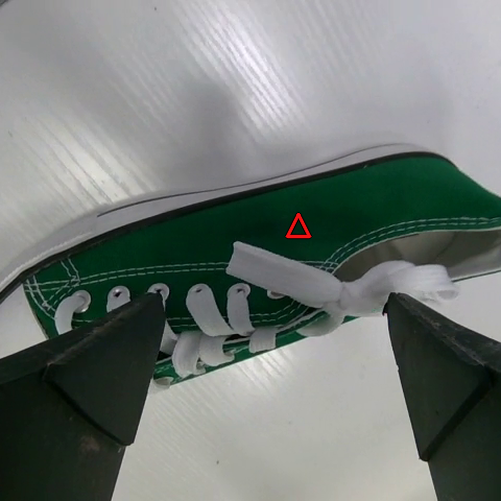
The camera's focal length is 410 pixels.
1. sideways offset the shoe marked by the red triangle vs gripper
0.4 inches right.
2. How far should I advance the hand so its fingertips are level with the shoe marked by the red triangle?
About 1.4 inches.
